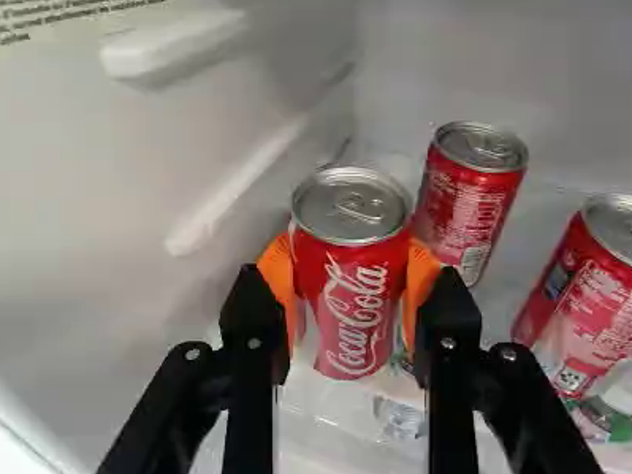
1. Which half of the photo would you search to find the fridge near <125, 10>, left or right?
left
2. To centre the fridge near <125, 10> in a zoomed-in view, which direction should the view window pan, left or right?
left
